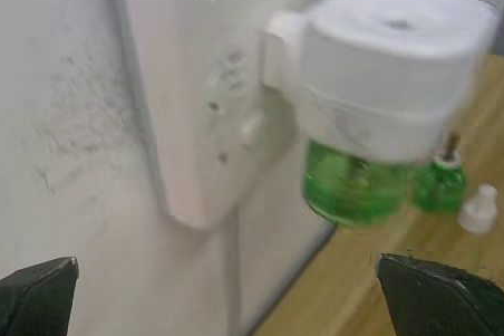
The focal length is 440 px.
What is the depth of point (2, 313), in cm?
6.9
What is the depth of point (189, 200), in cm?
19.0
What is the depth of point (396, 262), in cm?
9.5
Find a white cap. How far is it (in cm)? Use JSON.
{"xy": [477, 208], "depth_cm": 39.3}
